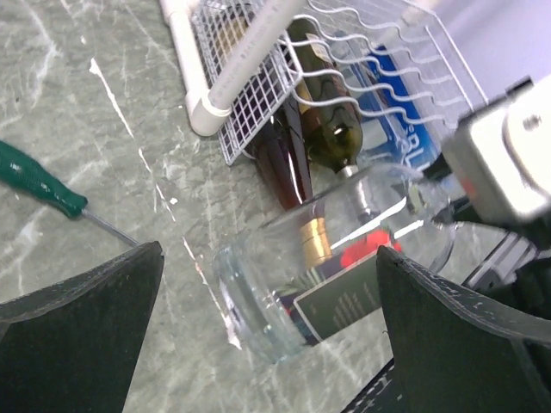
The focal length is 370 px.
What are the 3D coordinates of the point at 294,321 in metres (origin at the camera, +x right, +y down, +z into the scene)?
(0.012, 0.072, 0.231)

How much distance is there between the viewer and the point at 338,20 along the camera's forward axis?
0.540 m

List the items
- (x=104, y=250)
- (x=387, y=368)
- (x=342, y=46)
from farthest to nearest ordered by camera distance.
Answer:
(x=342, y=46), (x=387, y=368), (x=104, y=250)

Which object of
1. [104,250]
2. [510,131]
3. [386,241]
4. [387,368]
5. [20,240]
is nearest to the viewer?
[510,131]

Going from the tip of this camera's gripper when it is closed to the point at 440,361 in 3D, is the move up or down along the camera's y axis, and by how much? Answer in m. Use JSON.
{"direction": "down", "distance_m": 0.019}

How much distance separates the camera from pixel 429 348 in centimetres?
9.3

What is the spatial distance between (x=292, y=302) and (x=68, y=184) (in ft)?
0.724

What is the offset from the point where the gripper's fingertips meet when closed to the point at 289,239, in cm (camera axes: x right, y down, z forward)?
(1.2, 0.3, 8.7)

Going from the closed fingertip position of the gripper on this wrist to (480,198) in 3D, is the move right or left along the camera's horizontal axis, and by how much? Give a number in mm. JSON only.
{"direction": "right", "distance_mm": 87}

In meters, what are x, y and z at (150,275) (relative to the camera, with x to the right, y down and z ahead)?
(-0.046, 0.026, 0.138)

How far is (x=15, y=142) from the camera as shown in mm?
310

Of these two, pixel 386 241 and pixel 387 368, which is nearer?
pixel 386 241

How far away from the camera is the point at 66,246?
0.295m

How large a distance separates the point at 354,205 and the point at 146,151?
9.14 inches

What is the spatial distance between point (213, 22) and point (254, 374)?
0.374 m

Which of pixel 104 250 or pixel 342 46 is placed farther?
pixel 342 46

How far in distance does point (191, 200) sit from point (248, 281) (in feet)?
0.525

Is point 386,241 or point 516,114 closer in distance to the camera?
point 516,114

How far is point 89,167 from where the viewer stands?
334 mm

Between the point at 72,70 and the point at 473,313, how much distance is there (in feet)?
1.346

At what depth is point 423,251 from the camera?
0.230 m

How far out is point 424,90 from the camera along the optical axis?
0.547 m

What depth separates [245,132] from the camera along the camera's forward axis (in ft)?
1.257

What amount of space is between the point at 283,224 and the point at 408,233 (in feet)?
0.257

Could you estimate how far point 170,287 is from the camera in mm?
323

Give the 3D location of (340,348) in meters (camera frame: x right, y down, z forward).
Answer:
(0.068, 0.149, 0.386)

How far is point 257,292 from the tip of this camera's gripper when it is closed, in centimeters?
9.3
